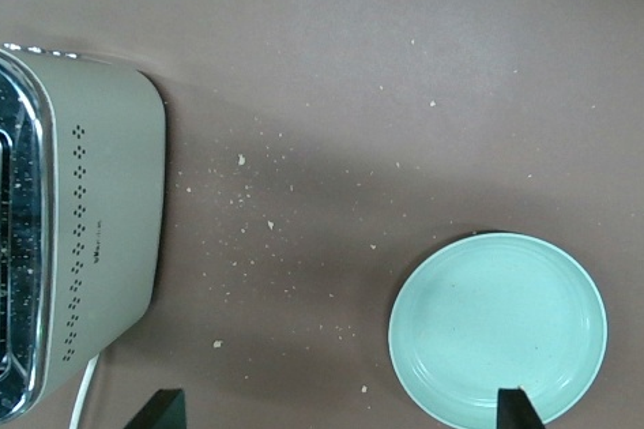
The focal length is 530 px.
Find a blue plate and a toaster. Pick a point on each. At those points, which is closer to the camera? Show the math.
Blue plate: pixel (500, 311), depth ~ 49.9 cm
Toaster: pixel (52, 136), depth ~ 31.5 cm
Compare the depths: 31.5 < 49.9
Answer: toaster
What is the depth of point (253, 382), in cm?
52.9
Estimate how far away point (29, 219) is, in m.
0.313
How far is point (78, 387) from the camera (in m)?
0.535
